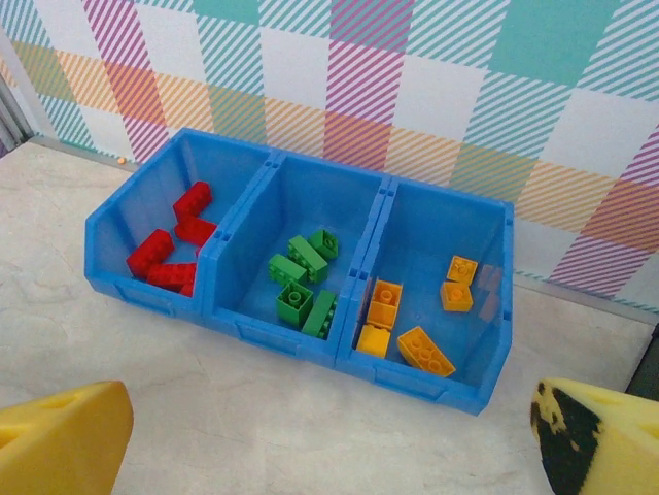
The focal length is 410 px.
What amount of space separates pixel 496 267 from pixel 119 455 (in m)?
0.433

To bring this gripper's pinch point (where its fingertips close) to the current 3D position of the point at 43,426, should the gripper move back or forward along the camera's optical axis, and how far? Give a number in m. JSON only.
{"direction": "back", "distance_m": 0.024}

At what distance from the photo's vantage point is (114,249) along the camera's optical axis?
48.5 centimetres

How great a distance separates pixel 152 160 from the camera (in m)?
0.520

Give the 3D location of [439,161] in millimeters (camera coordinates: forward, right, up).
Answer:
(513, 145, 111)

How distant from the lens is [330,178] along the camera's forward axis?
536 mm

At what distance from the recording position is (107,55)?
580 mm

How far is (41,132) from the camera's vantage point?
2.490 ft

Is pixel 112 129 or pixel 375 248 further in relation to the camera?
pixel 112 129

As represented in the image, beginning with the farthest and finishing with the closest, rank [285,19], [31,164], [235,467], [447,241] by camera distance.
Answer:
[31,164], [447,241], [285,19], [235,467]

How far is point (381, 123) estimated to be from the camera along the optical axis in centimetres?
50.5

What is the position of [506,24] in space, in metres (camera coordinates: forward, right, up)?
(0.387, 0.175, 0.217)

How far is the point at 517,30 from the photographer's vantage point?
0.387 m

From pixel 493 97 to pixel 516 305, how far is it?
26.6 centimetres

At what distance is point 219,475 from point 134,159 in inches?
22.00

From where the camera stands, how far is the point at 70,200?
627mm

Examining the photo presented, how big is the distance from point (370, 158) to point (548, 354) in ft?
1.084

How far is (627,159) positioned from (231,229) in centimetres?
43.6

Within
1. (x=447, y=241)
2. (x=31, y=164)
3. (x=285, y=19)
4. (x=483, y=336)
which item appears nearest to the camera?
(x=483, y=336)

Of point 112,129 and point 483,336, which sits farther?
point 112,129

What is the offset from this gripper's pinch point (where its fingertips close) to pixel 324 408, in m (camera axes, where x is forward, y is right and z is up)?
(0.337, -0.001, -0.135)

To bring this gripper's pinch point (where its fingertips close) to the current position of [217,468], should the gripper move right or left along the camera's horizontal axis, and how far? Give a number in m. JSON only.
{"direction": "left", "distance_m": 0.104}

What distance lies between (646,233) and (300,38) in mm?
473

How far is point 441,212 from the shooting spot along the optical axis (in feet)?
1.707

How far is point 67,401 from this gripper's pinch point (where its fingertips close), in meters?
0.054

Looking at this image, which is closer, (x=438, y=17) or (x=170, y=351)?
(x=438, y=17)

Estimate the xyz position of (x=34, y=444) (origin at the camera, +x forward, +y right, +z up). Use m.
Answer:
(0.065, -0.047, -0.032)
